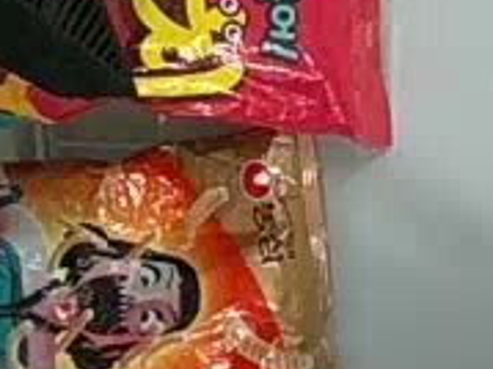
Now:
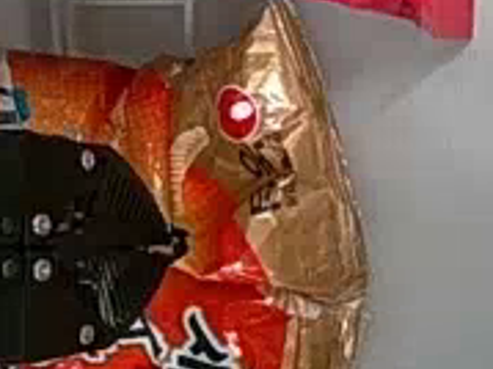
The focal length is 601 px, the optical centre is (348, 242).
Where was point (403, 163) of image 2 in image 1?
[341, 239]
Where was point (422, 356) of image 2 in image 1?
out of view
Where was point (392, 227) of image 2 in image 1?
[334, 287]
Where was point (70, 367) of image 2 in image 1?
out of view
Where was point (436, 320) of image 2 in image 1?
[371, 356]
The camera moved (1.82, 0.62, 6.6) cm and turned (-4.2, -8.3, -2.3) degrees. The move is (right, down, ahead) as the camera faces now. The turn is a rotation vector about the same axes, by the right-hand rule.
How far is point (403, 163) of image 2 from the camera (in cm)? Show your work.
In image 1: (341, 239)
Lens distortion: small
Corrected for the turn = (341, 239) rotated by (4.2, 8.3, 2.3) degrees = (430, 196)
Parallax in y = 196 - 163 = 33 px
Pixels from centre = 196 - 242 = -46 px
Depth = (focal length × move down - pixels from centre × move ahead) / parallax = (601 × 0.62 - (-46) × 6.6) / 33 = (372.62 - (-303.6)) / 33 = 676.22 / 33 = 20.5 cm
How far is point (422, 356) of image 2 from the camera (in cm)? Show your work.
In image 1: out of view, so can't triangulate
Depth by eye ≈ 21.6 cm
